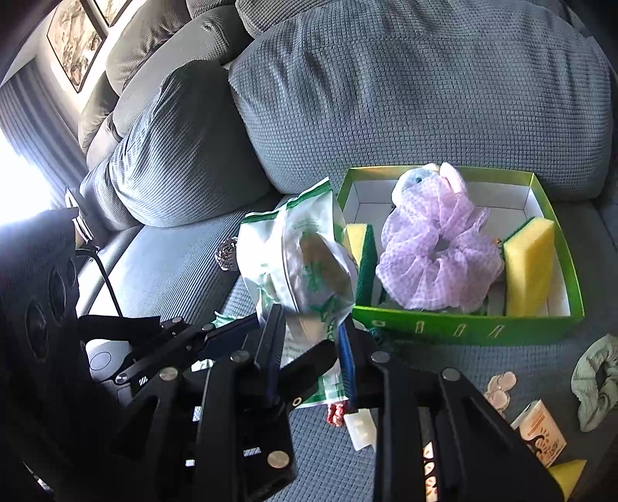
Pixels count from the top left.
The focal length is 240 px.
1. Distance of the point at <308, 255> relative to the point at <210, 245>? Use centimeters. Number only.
37.6
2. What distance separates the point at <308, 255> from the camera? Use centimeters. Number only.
11.0
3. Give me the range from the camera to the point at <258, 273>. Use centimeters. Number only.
12.5
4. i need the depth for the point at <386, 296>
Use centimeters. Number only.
20.6
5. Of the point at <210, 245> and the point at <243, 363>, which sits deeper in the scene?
point at <210, 245>
